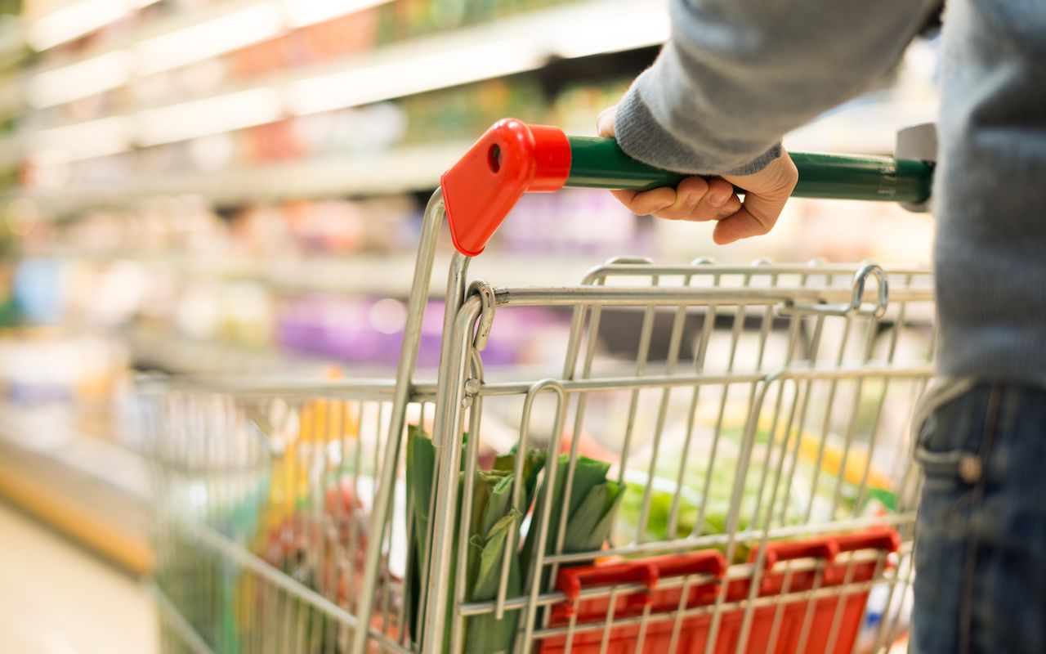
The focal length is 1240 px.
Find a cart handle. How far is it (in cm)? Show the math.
Location: (615, 168)
Edge pixels: (440, 181), (929, 172)
Apparent size = √((929 − 440)² + (181 − 172)²) = 489 px
Actual size ≈ 32.2 cm
Distance from the camera = focal length × actual size ÷ apparent size = 1240 × 32.2 ÷ 489 = 81.7 cm
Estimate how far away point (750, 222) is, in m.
0.917
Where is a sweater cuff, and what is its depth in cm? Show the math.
Location: (667, 145)
Edge pixels: (614, 123), (758, 171)
Apparent size = √((758 − 614)² + (171 − 123)²) = 152 px
Actual size ≈ 9.8 cm
Distance from the camera = focal length × actual size ÷ apparent size = 1240 × 9.8 ÷ 152 = 79.9 cm
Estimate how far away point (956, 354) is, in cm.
68.6
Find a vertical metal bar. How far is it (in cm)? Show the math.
Location: (661, 418)
Edge pixels: (641, 541), (680, 306)
Apparent size = √((680 − 641)² + (541 − 306)²) = 238 px
Actual size ≈ 18.7 cm
Distance from the camera = focal length × actual size ÷ apparent size = 1240 × 18.7 ÷ 238 = 97.4 cm
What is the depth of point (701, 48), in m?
0.711
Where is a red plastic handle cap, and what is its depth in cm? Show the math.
Location: (501, 178)
Edge pixels: (451, 226), (556, 127)
Apparent size = √((556 − 451)² + (226 − 127)²) = 144 px
Actual size ≈ 9.3 cm
Distance from the camera = focal length × actual size ÷ apparent size = 1240 × 9.3 ÷ 144 = 80.1 cm
